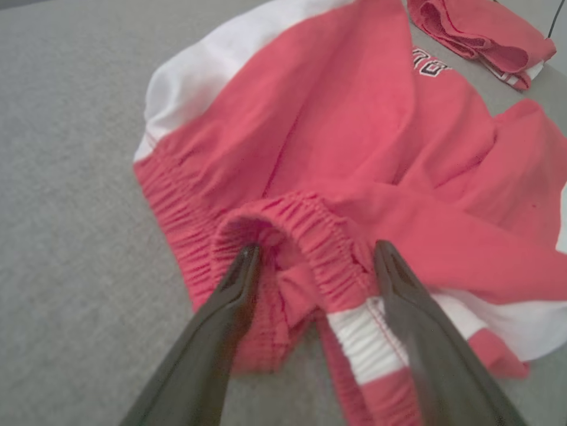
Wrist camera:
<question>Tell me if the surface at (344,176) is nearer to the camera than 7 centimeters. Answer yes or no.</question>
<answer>no</answer>
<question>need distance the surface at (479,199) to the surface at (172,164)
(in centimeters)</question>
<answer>12.6</answer>
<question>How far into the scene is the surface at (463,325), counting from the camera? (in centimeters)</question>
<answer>8.5</answer>
